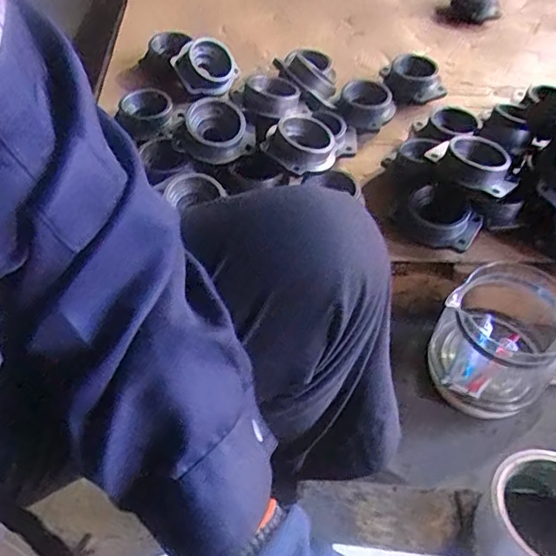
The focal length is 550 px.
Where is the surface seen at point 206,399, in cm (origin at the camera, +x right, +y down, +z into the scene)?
(-3.6, 6.1, 27.6)

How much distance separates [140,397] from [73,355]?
40 mm

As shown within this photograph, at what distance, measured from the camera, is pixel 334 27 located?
50.82 inches

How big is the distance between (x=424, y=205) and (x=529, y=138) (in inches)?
6.46

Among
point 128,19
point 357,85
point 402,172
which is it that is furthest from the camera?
point 128,19

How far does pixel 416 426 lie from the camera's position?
782 millimetres

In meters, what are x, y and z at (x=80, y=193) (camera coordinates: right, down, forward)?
(-0.091, -0.039, 0.255)

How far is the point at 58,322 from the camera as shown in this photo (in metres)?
0.27

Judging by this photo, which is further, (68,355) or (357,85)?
(357,85)

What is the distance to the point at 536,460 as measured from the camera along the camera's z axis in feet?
1.30

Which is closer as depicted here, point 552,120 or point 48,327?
point 48,327

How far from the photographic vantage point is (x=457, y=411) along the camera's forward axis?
0.76 meters

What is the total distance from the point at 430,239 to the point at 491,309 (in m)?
0.13

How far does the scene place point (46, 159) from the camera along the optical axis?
0.25 m

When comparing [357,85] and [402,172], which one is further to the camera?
[357,85]

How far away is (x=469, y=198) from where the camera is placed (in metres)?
0.74

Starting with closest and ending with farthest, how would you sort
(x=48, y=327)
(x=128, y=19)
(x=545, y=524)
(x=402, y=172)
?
(x=48, y=327) < (x=545, y=524) < (x=402, y=172) < (x=128, y=19)

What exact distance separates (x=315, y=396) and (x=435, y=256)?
0.44 meters

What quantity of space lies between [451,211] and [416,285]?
0.390 ft

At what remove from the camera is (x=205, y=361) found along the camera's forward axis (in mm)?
277

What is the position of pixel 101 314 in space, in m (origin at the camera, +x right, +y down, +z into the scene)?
(-0.087, 0.018, 0.273)

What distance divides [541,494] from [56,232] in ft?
1.27

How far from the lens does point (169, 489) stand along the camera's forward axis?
273 millimetres
